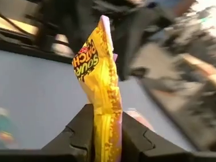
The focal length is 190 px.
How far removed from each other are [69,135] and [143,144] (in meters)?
0.026

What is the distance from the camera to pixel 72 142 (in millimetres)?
61

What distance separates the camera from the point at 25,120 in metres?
0.279

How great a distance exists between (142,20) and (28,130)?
22.1 centimetres

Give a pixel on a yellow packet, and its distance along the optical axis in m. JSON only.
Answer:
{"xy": [100, 83], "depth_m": 0.081}

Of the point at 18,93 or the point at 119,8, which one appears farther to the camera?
the point at 18,93

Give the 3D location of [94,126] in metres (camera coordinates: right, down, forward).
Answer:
(-0.006, 0.019, 0.077)

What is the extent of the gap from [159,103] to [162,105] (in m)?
0.011

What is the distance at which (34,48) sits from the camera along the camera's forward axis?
424mm

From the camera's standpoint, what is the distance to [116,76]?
8.2 centimetres

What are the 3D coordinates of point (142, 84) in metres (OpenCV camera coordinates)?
(0.121, 0.011, 0.683)

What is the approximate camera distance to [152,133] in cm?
7.3

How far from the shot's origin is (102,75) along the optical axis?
0.081m

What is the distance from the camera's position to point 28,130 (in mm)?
269

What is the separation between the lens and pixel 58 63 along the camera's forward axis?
1.541 ft

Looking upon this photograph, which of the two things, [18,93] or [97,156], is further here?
[18,93]

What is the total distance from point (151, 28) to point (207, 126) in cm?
269.0

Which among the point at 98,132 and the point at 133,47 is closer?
the point at 98,132
